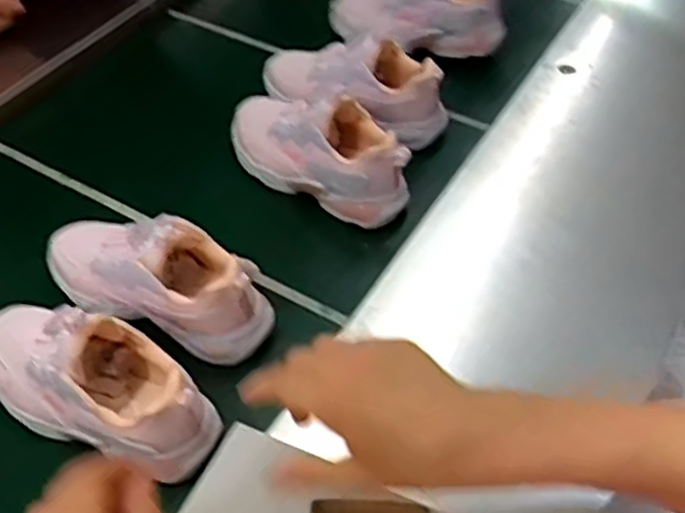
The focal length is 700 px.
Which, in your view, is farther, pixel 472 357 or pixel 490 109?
pixel 490 109

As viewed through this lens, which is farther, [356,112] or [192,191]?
[192,191]

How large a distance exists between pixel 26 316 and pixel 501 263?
0.407m

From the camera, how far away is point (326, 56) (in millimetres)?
789

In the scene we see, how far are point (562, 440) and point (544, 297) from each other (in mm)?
284

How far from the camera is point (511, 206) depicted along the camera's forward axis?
2.163 feet

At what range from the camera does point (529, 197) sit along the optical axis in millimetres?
677

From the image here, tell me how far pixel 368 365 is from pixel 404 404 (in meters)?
0.032

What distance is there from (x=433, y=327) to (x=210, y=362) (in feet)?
0.640

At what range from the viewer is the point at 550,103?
0.786 metres

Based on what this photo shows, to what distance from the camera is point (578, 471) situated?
35.7cm

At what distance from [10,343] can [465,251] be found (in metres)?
0.387

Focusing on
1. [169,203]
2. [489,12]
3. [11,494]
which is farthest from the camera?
[169,203]

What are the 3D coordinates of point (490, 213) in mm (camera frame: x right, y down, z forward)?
(137, -40, 651)

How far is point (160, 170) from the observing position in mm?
1251

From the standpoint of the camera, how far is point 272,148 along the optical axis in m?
0.714

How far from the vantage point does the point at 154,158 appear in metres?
1.243

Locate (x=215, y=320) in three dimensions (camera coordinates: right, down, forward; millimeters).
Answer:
(-102, 52, 565)

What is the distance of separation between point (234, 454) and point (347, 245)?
33.8 cm

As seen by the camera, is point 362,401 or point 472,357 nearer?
point 362,401

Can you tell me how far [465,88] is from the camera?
3.059ft

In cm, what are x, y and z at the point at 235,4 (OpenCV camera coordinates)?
(-18.2, -43.1, 120.3)

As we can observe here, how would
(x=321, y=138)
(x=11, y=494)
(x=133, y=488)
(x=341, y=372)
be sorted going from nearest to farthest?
(x=133, y=488) → (x=341, y=372) → (x=11, y=494) → (x=321, y=138)
